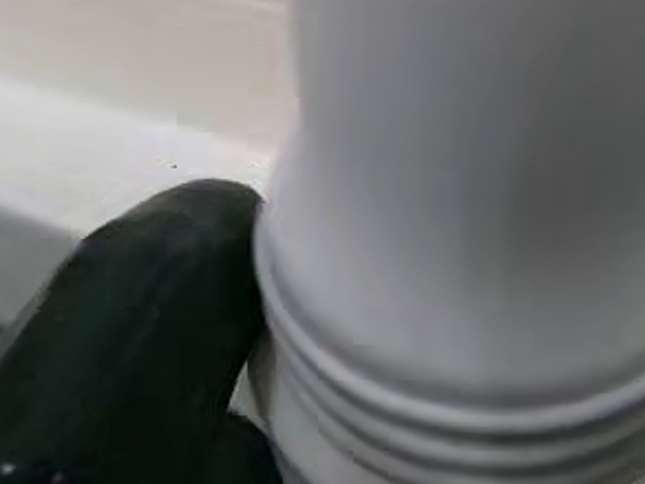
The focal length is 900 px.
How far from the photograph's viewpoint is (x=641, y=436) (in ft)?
0.22

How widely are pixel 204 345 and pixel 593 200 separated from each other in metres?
0.03

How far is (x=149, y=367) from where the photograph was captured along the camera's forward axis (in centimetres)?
6.7

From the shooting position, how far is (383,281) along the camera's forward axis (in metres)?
0.07

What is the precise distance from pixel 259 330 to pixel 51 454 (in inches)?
0.93

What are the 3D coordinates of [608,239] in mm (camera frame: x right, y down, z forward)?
(20, 0, 61)

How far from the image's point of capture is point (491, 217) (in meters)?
0.06

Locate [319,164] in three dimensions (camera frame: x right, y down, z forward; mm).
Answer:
(0, -6, 68)

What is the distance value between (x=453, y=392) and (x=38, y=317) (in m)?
0.03

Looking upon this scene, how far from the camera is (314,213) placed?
70 millimetres

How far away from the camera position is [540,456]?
6.5 centimetres

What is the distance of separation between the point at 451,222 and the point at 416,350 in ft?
0.03

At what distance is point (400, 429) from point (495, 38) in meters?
0.03

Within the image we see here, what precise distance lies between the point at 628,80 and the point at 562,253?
0.044 feet

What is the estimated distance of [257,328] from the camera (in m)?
0.08

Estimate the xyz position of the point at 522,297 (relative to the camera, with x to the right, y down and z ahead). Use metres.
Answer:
(0.014, 0.004, 0.062)

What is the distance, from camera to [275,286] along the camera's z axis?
76 mm

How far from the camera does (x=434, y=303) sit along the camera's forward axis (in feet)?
0.21
